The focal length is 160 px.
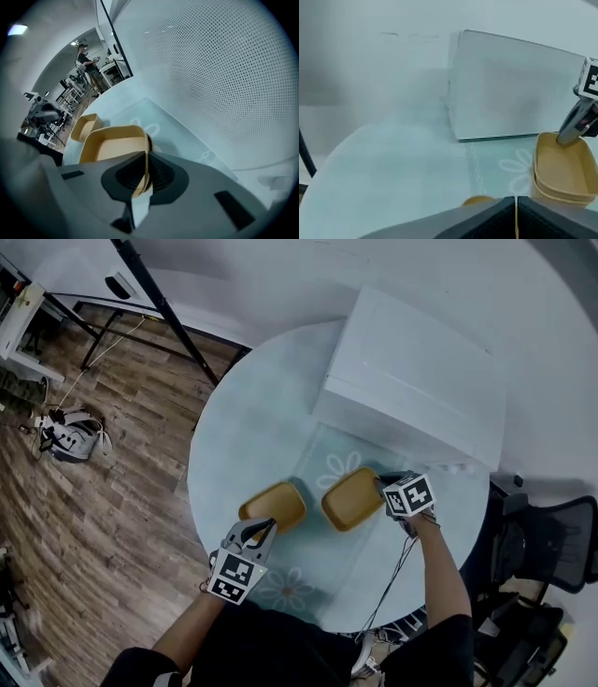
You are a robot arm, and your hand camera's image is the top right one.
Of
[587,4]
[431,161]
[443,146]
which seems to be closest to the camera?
[431,161]

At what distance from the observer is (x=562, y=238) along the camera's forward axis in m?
0.049

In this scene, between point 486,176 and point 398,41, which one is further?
point 398,41

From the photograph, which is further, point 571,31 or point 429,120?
point 571,31

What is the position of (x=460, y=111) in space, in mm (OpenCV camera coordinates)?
(24, -17, 359)

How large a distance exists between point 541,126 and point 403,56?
23.90 inches

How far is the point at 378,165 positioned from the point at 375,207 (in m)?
0.100

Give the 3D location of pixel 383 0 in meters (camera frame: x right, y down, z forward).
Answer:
(-0.295, -0.463, 0.603)

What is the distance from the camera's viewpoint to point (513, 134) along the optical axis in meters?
0.399

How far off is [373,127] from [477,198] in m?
0.362

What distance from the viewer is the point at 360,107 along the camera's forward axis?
79.6 cm

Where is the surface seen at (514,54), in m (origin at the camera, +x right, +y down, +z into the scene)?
(0.129, -0.138, 0.305)

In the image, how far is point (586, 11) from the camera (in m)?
0.527

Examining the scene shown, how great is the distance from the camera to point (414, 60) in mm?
702

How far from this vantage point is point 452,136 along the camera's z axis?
0.434m

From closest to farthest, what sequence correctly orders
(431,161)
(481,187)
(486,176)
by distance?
1. (481,187)
2. (486,176)
3. (431,161)

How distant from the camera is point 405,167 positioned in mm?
333

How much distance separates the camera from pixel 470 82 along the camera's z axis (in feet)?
1.087

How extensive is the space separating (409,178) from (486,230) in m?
0.259

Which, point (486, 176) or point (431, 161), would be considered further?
point (431, 161)

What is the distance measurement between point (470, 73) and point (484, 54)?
4.8cm

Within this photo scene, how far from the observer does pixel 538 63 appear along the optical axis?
12.40 inches

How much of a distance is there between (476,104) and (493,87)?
0.053 metres
